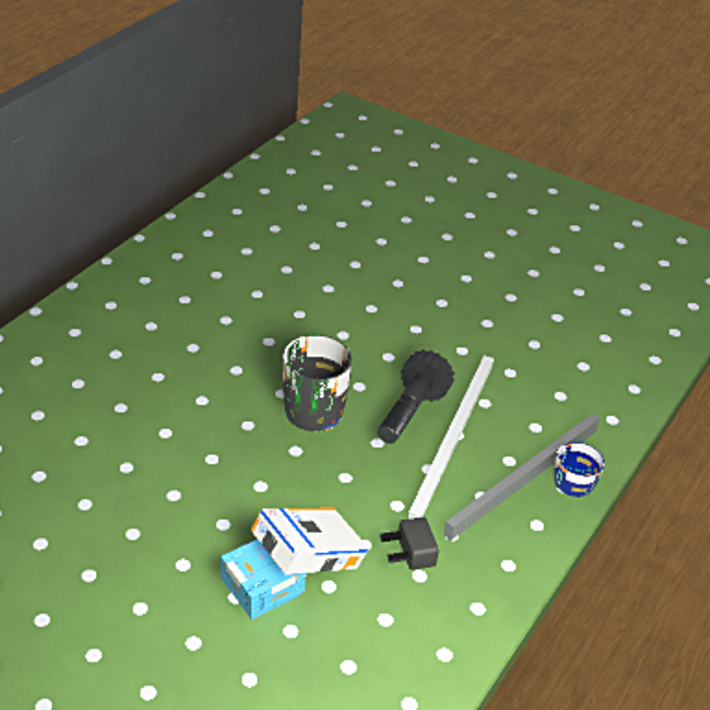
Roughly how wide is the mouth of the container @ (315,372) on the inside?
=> roughly 0.058 m
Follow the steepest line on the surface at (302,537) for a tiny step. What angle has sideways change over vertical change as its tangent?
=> roughly 61 deg
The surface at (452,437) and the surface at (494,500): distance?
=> roughly 0.080 m
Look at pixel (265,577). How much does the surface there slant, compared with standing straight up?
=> roughly 89 deg
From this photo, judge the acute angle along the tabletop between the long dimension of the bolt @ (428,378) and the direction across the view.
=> roughly 64 deg
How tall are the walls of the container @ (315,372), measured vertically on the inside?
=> roughly 0.062 m
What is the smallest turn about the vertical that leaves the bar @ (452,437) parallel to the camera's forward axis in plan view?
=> roughly 17 deg
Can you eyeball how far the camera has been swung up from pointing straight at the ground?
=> roughly 49 deg
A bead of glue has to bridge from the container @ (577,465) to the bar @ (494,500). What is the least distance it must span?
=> roughly 0.005 m
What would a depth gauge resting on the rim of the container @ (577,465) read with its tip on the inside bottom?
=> roughly 0.025 m
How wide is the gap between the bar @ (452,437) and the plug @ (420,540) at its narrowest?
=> roughly 0.009 m
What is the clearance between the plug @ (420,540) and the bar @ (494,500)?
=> roughly 0.017 m
